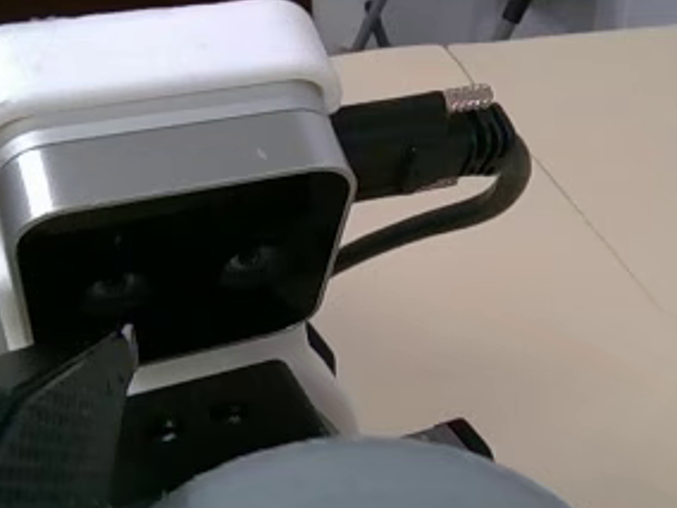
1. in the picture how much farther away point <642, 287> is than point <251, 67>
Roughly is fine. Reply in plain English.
by 32 cm
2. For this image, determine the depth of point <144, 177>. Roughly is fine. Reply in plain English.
I'd estimate 11 cm.
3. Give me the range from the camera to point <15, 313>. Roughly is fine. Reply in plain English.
Looks like 12 cm.
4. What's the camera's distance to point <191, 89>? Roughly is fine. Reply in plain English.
12 cm or so.
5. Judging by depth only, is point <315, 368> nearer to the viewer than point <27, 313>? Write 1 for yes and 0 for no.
0
